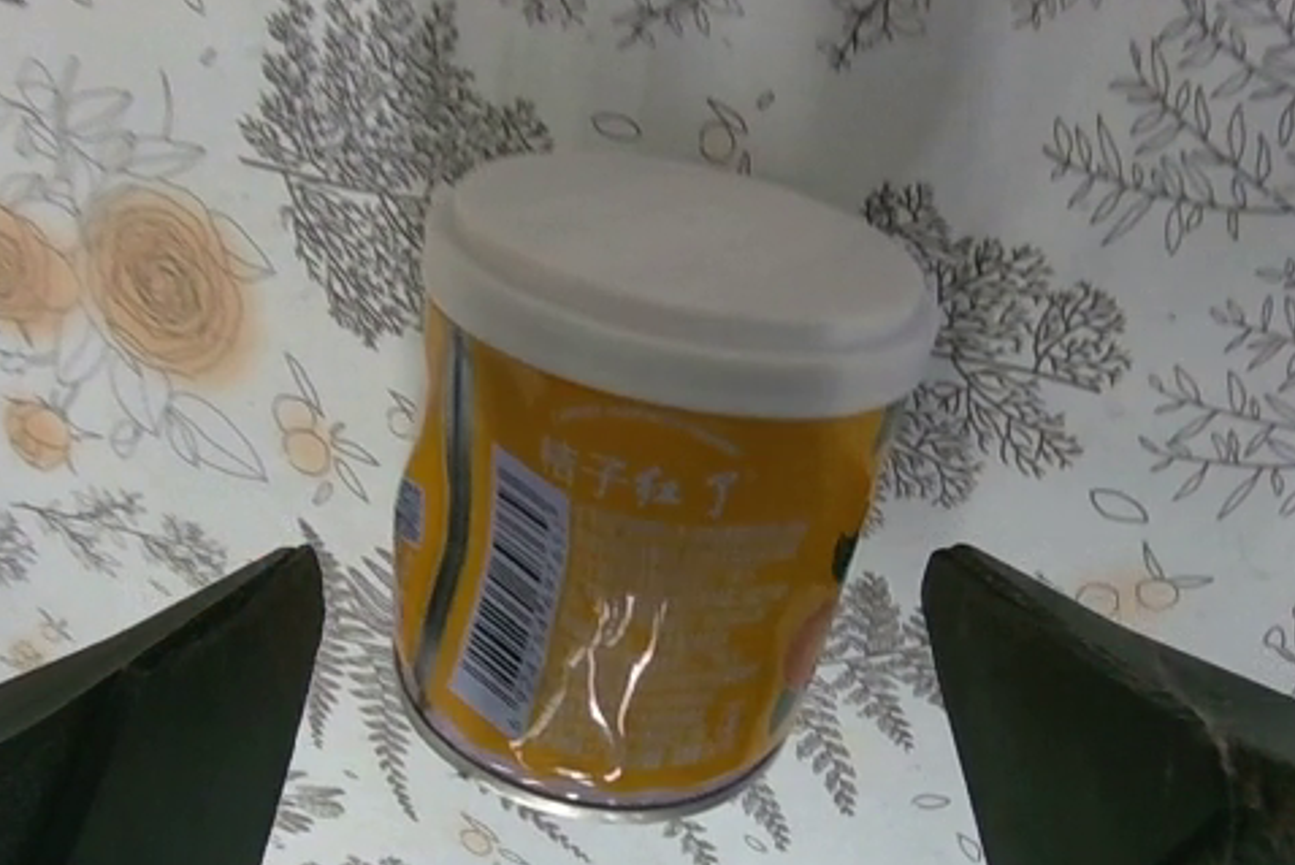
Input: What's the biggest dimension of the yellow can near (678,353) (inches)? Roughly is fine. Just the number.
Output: 4
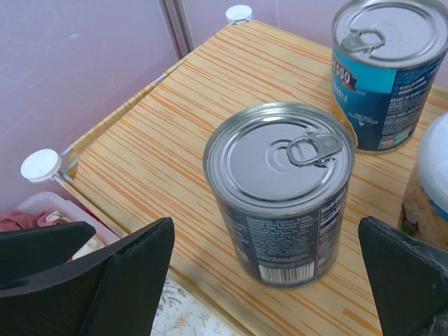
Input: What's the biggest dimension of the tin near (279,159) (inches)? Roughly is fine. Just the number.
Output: 5
